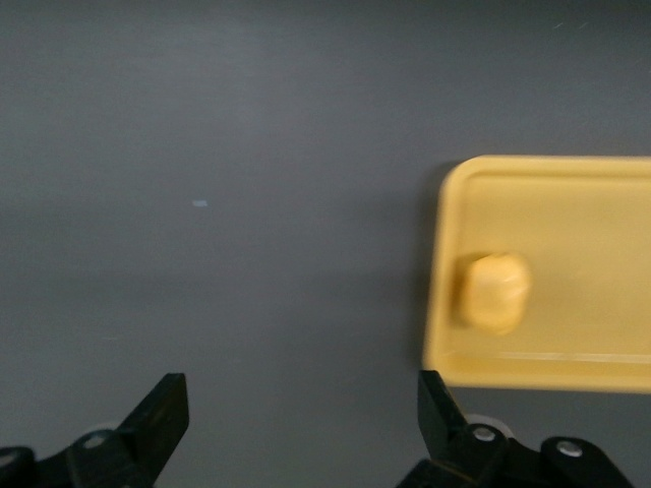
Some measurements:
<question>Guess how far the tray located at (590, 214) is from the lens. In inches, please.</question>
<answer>16.5 in or so.</answer>
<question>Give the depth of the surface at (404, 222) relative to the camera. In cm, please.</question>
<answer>The depth is 43.3 cm.</answer>
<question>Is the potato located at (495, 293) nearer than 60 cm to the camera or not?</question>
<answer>yes</answer>
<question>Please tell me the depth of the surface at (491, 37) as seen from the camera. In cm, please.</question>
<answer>Looks like 37.5 cm.</answer>
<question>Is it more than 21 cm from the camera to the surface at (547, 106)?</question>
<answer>yes</answer>
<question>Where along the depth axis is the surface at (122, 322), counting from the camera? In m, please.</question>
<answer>Maybe 0.487 m.</answer>
